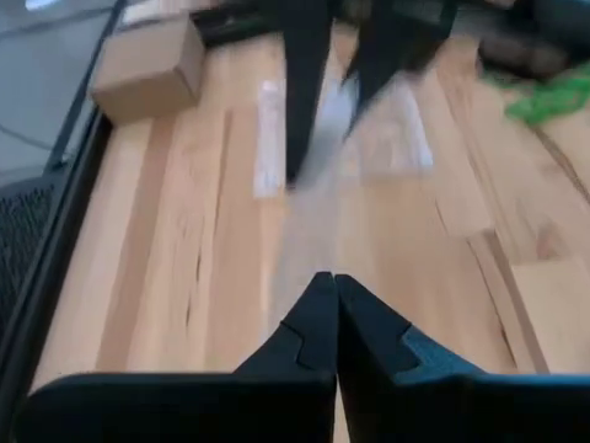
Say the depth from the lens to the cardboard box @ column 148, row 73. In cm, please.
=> Maybe 41.1 centimeters.
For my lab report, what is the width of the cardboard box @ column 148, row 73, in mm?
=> roughly 126 millimeters
